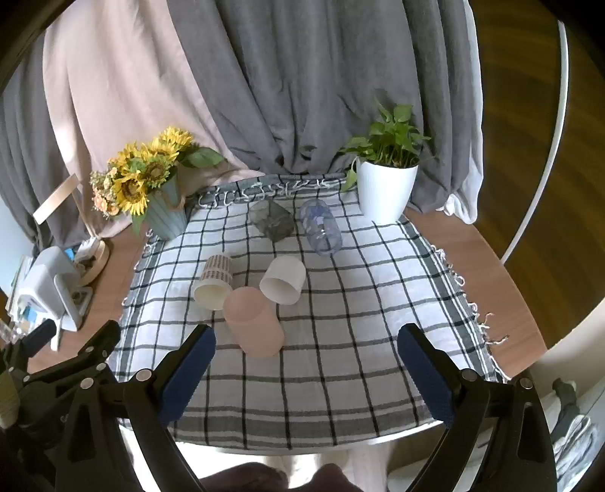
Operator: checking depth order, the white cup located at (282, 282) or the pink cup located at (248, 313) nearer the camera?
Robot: the pink cup
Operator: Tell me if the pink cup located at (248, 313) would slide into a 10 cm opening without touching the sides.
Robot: yes
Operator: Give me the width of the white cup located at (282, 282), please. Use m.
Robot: about 0.063 m
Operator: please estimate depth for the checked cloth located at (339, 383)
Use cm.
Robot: about 30.2 cm
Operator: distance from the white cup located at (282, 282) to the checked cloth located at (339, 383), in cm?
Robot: about 18.1 cm
